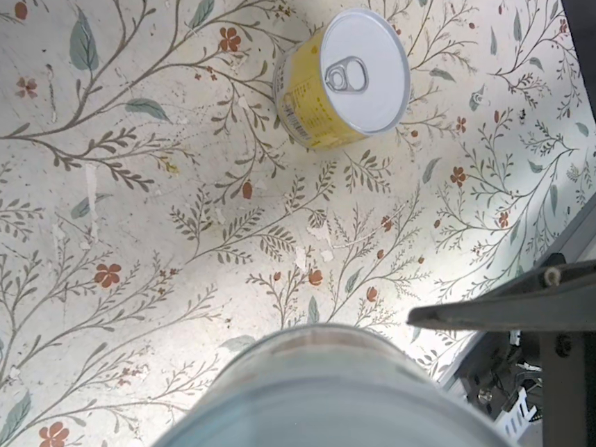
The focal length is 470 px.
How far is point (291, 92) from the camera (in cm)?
31.4
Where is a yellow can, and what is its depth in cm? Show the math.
Location: (344, 76)
Edge pixels: (274, 98), (407, 59)
Size in pixels = √((407 − 274)² + (98 − 59)²) = 139 px
True size ≈ 9.4 cm
Distance = focal length × true size / size in pixels = 470 × 9.4 / 139 = 31.8 cm
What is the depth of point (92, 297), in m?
0.269
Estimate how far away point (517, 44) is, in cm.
48.8
